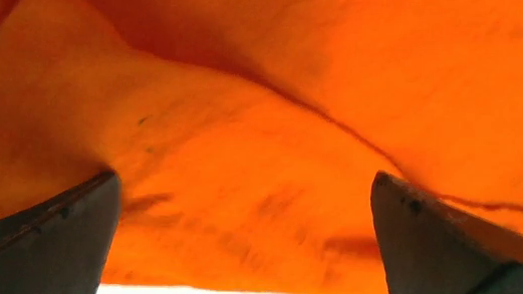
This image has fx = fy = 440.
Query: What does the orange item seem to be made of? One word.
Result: Fabric
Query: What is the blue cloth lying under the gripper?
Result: The cloth in view is orange, not blue.
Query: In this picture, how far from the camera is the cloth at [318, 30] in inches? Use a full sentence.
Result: The distance between the lens and the cloth at [318, 30] is 5.8 inches.
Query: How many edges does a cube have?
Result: Twelve edges
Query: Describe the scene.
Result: A bright orange cloth with a few soft folds fills almost the whole view, with a thin bright white strip below it. Two dark gripper fingers reach in from the lower left and lower right corners.
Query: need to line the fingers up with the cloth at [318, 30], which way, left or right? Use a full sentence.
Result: Relative to the gripper, the cloth at [318, 30] is on the right.
